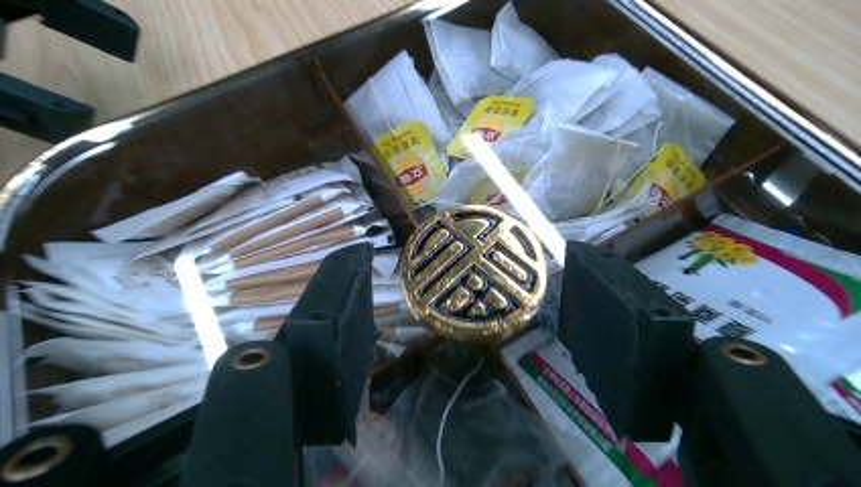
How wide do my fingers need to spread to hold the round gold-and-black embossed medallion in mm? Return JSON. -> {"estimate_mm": 30}
